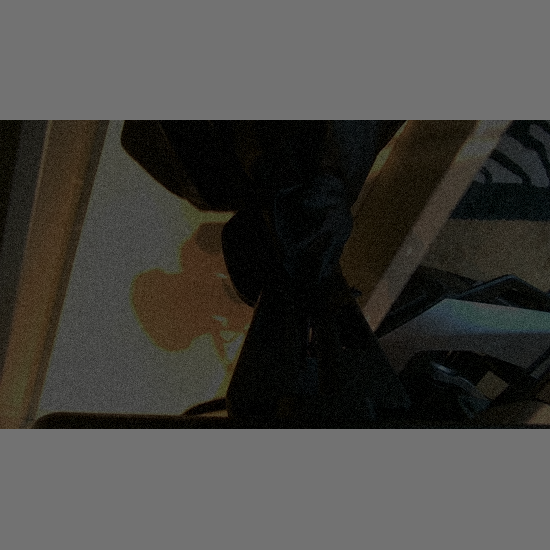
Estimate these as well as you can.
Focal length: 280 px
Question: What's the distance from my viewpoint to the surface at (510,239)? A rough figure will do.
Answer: 0.71 meters

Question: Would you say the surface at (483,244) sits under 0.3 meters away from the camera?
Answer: No

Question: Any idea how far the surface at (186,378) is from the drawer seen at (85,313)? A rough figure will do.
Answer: 0.13 meters

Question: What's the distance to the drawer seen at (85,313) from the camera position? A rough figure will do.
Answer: 0.26 meters

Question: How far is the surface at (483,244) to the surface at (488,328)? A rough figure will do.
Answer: 0.34 meters

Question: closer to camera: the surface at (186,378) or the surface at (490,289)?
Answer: The surface at (186,378)

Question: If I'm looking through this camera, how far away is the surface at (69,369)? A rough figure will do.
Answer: 0.28 meters

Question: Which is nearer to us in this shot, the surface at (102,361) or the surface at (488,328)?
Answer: The surface at (102,361)

